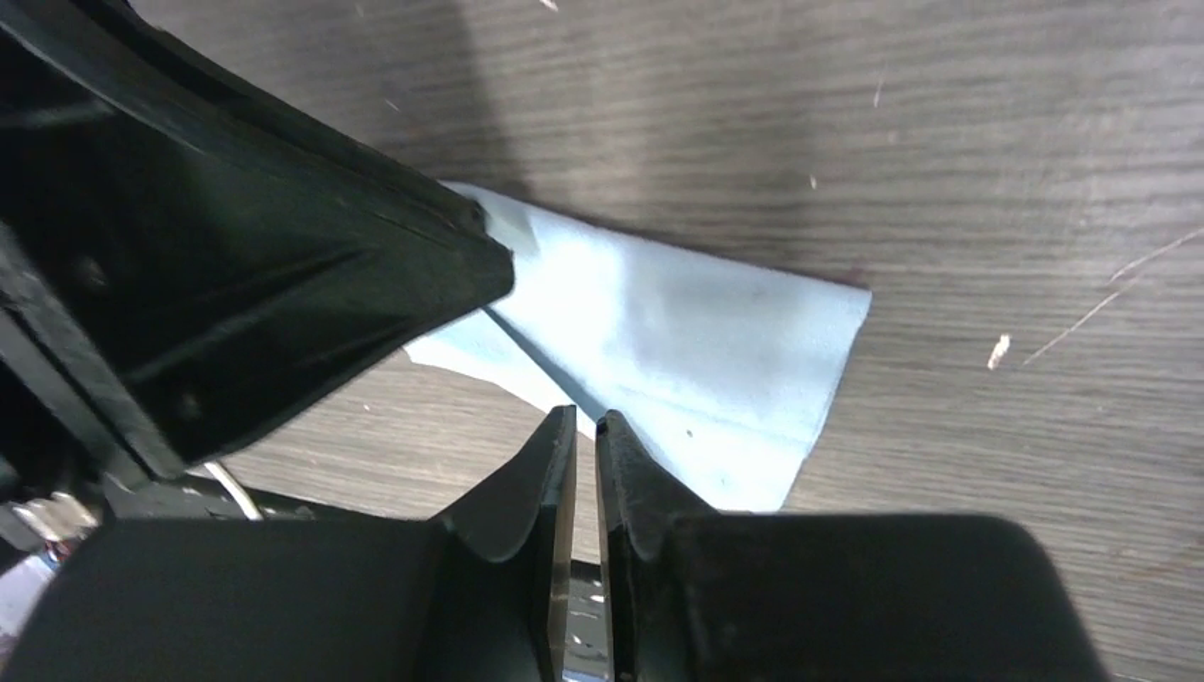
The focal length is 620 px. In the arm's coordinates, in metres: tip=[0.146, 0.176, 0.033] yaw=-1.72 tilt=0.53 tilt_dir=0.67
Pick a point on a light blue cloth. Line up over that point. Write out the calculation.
Light blue cloth: pixel (692, 340)
Where the gripper would land: (618, 373)
Error right in the image ≈ 0.020 m
Error up in the image ≈ 0.015 m
Image right, in the arm's axes = (cos(yaw), sin(yaw)) = (cos(-1.72), sin(-1.72)) = (-0.149, -0.989)
Image up, in the arm's axes = (-sin(yaw), cos(yaw)) = (0.989, -0.149)
Move = error right · image right + error up · image up = 0.020 · (-0.149, -0.989) + 0.015 · (0.989, -0.149) = (0.012, -0.022) m
Target = tip + move = (0.146, 0.176) + (0.012, -0.022) = (0.158, 0.154) m
Distance to move = √(0.012² + (-0.022)²) = 0.025 m
Lined up already (within 0.02 m)? 0.025 ≥ 0.02, so no
